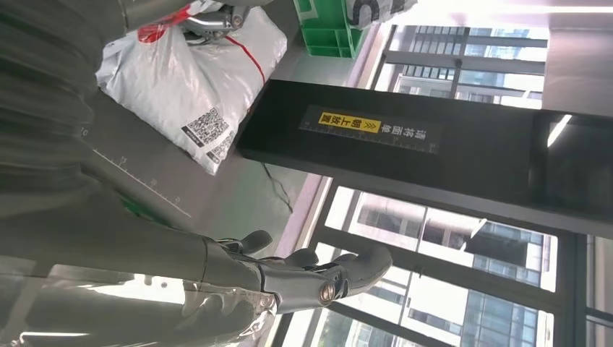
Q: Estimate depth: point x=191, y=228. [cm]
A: It's about 44.9 centimeters away.
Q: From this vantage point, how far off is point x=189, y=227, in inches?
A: Roughly 17.4 inches.
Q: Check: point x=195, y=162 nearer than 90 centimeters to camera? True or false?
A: True
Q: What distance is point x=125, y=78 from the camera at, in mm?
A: 295 millimeters from the camera.
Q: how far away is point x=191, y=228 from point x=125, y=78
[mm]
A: It's about 228 millimeters.
